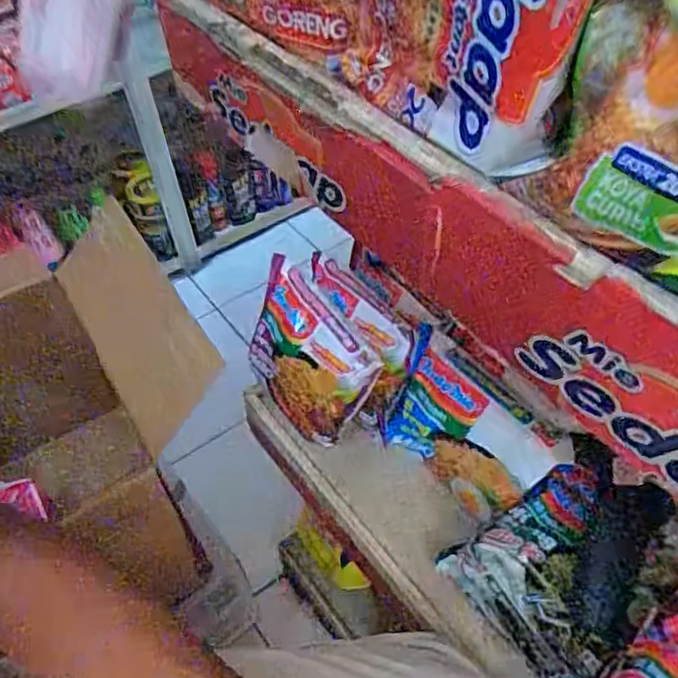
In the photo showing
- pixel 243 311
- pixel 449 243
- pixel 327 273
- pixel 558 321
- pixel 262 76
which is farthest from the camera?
pixel 243 311

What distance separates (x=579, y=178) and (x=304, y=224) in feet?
4.482

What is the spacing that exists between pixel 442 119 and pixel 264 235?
1.327m

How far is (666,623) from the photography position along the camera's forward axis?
1.404 ft

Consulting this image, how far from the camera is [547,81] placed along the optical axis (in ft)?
0.707

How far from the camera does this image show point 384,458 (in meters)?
0.604

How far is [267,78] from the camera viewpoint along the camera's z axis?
0.992ft

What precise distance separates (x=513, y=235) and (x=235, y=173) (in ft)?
4.337

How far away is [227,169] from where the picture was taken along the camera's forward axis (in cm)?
144.8

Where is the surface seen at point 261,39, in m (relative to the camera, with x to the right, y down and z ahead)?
(-0.038, -0.145, 0.306)

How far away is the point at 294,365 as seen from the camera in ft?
1.911

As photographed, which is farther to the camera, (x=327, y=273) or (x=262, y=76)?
(x=327, y=273)

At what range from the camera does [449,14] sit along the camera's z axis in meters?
0.223

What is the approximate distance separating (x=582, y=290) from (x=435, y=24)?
0.110 metres

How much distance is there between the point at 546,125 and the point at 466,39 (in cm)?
4.1

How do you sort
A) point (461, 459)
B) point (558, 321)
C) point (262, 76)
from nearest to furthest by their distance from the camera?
point (558, 321) < point (262, 76) < point (461, 459)

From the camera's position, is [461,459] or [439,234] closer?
[439,234]

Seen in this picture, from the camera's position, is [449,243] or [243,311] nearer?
[449,243]

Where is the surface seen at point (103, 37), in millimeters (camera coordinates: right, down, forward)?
(-428, -547, 1136)

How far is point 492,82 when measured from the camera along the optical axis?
0.220 metres

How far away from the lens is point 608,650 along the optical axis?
444mm

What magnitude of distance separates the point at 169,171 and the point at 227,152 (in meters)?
0.146

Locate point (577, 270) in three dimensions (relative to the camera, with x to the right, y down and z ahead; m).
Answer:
(0.076, -0.022, 0.203)
